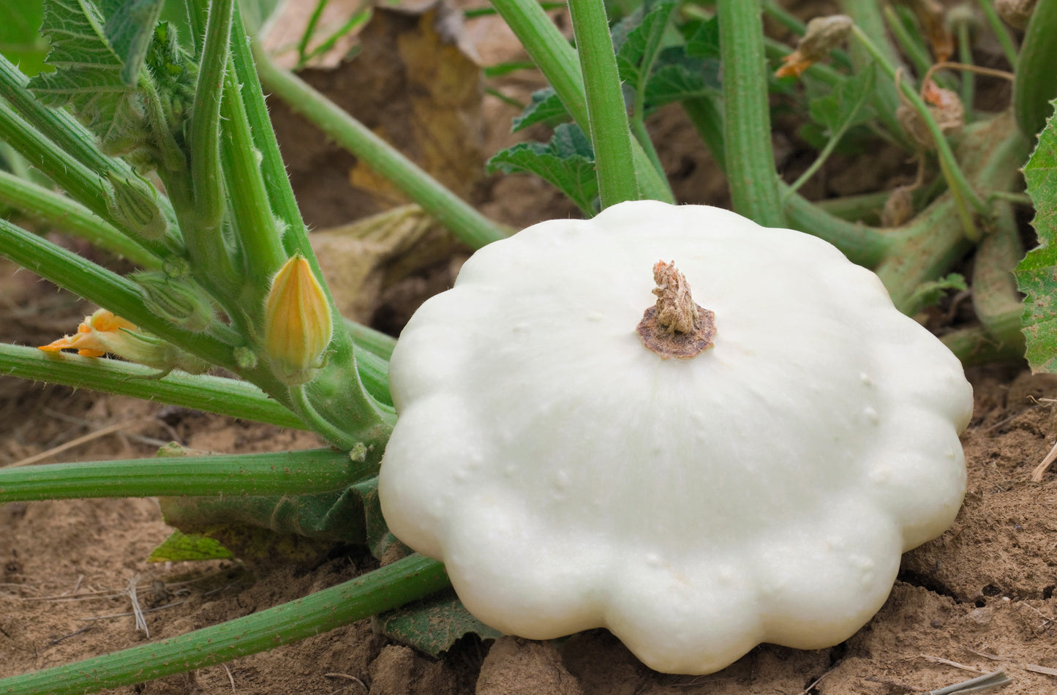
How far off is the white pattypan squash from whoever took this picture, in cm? roughly 43.4 cm
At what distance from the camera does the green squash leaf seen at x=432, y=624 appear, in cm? roughly 47.8 cm
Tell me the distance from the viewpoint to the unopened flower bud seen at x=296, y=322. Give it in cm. roughly 43.1 cm
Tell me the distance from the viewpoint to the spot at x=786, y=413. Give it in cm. roughly 44.0 cm
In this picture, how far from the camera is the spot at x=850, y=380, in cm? roughly 45.2 cm
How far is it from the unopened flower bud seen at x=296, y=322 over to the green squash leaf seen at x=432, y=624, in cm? roughly 11.2 cm
